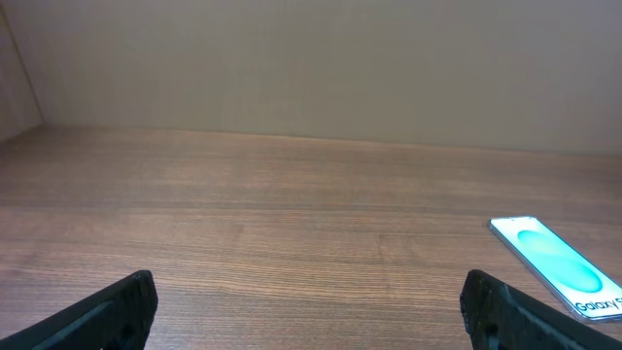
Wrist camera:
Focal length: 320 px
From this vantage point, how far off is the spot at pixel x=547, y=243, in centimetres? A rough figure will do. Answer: 37 cm from the camera.
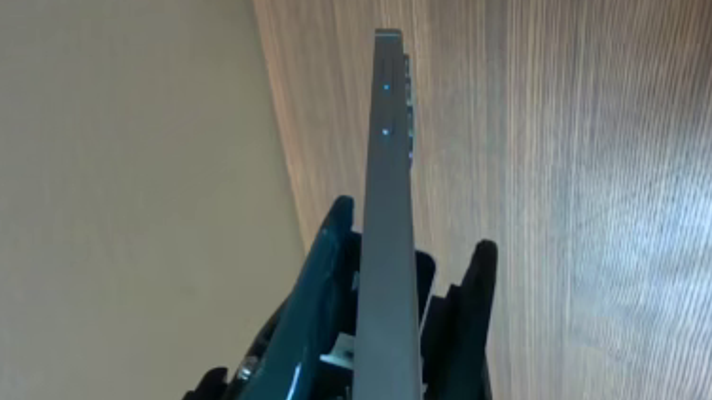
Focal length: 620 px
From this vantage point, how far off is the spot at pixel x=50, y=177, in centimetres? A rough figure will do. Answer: 42 cm from the camera.
